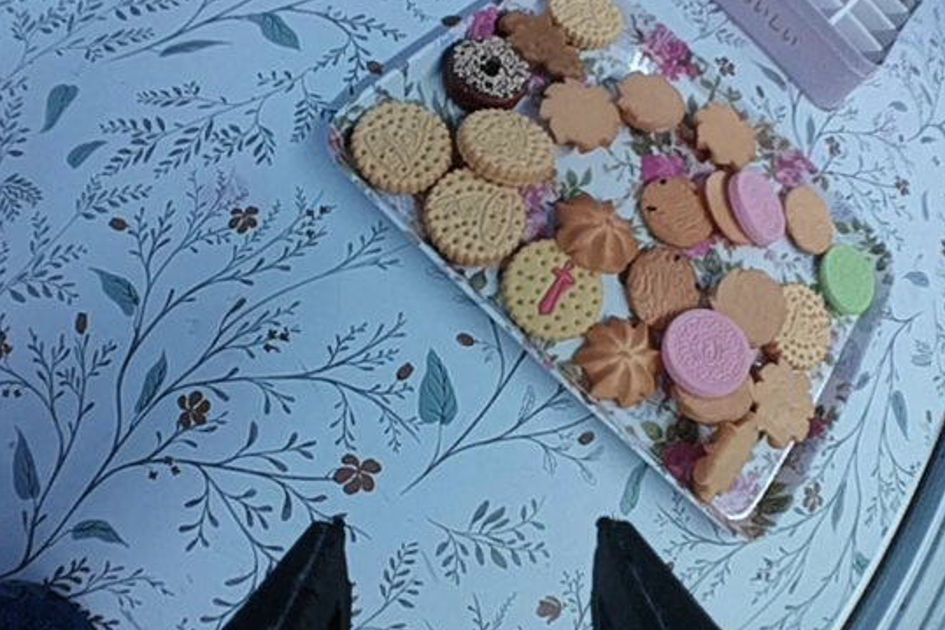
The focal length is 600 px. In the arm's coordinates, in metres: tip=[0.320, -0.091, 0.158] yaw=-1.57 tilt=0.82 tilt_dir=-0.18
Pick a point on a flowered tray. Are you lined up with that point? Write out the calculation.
Flowered tray: pixel (668, 439)
Going straight down, the gripper lands at: (403, 497)
Gap right in the image ~ 0.124 m
Gap up in the image ~ 0.023 m
Image right, in the arm's axes = (cos(yaw), sin(yaw)) = (cos(-1.57), sin(-1.57)) = (0.001, -1.000)
Image up, in the arm's axes = (-sin(yaw), cos(yaw)) = (1.000, 0.001)
Move = gap right * image right + gap up * image up = 0.124 * (0.001, -1.000) + 0.023 * (1.000, 0.001) = (0.023, -0.124) m
Goal = tip + move = (0.320, -0.091) + (0.023, -0.124) = (0.343, -0.215) m
Distance to move = sqrt(0.023**2 + (-0.124)**2) = 0.126 m
Lined up (within 0.02 m)? 0.126 >= 0.02, so no
